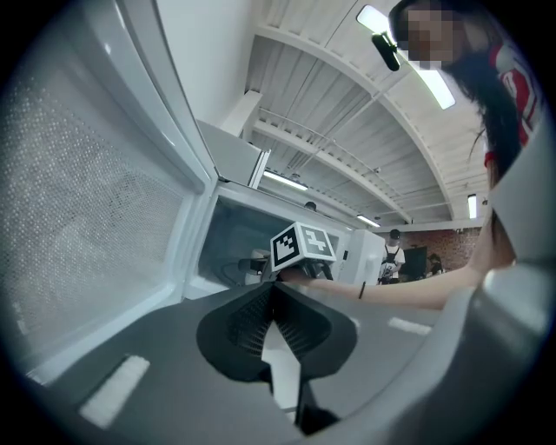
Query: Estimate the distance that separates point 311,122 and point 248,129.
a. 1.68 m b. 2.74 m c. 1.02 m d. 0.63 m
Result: c. 1.02 m
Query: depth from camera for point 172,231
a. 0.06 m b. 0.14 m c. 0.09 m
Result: b. 0.14 m
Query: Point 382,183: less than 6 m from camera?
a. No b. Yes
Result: b. Yes
